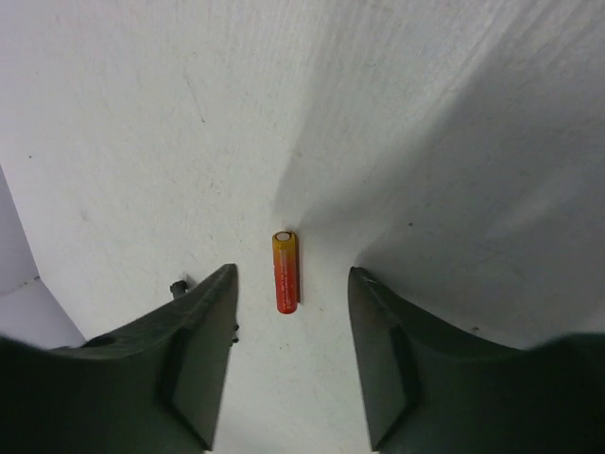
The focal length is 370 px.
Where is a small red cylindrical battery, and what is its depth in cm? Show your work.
Position in the image: (285, 240)
Edge pixels: (274, 272), (298, 271)
Apparent size = sqrt((298 - 274)^2 + (272 - 271)^2) = 24 px
Actual size: about 1.1 cm
Distance from the camera = focal length * actual size / apparent size = 370 * 1.1 / 24 = 17.0 cm
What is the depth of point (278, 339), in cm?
21.5
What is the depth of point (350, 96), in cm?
11.5
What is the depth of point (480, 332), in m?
0.12
